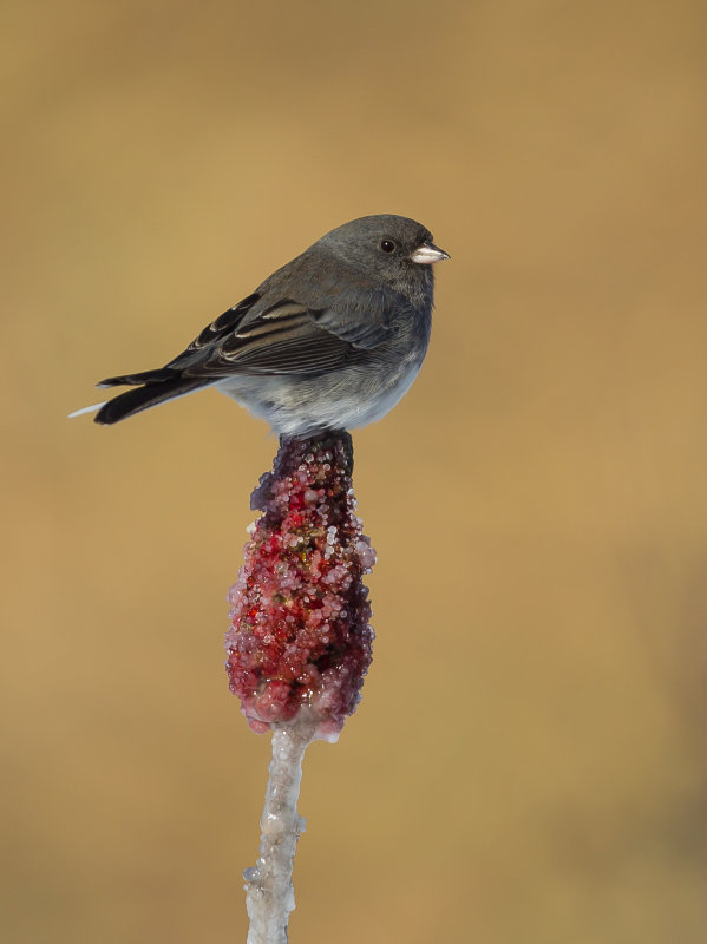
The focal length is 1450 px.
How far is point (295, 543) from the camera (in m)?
0.41
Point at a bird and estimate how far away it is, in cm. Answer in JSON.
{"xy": [312, 334], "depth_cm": 50.1}
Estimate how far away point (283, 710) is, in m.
0.42
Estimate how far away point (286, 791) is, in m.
0.41
